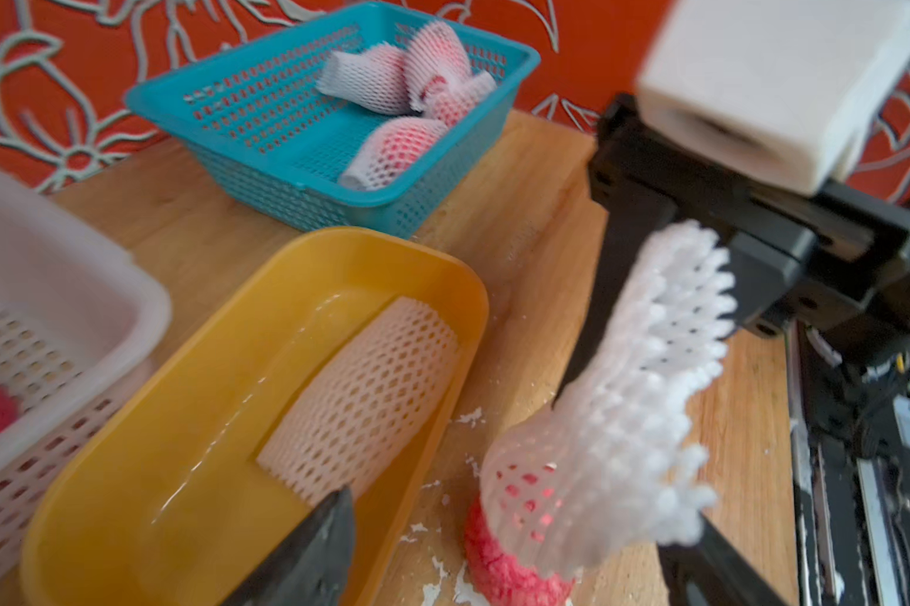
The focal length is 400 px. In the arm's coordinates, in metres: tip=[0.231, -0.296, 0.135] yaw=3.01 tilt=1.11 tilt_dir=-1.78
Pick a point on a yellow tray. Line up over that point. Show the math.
Yellow tray: pixel (163, 513)
Going straight down, the gripper lands at: (456, 558)
Error right in the picture ≈ -0.167 m
Error up in the picture ≈ 0.018 m
Picture right, in the arm's axes = (cos(yaw), sin(yaw)) = (cos(3.01), sin(3.01)) = (-0.991, 0.131)
Picture up, in the arm's axes = (-sin(yaw), cos(yaw)) = (-0.131, -0.991)
Move = error right × picture right + error up × picture up = -0.167 × (-0.991, 0.131) + 0.018 × (-0.131, -0.991) = (0.163, -0.040) m
New position = tip + move = (0.231, -0.296) + (0.163, -0.040) = (0.394, -0.336) m
Length of the move = √(0.163² + (-0.040)²) = 0.168 m
Lined up already (within 0.02 m)? 0.168 ≥ 0.02, so no
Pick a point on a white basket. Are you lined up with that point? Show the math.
White basket: pixel (49, 312)
Going straight down, the gripper lands at: (456, 558)
Error right in the picture ≈ -0.305 m
Error up in the picture ≈ 0.138 m
Picture right, in the arm's axes = (cos(yaw), sin(yaw)) = (cos(3.01), sin(3.01)) = (-0.991, 0.131)
Picture up, in the arm's axes = (-sin(yaw), cos(yaw)) = (-0.131, -0.991)
Move = error right × picture right + error up × picture up = -0.305 × (-0.991, 0.131) + 0.138 × (-0.131, -0.991) = (0.284, -0.177) m
New position = tip + move = (0.231, -0.296) + (0.284, -0.177) = (0.515, -0.473) m
Length of the move = √(0.284² + (-0.177)²) = 0.335 m
Lined up (within 0.02 m)? 0.335 ≥ 0.02, so no
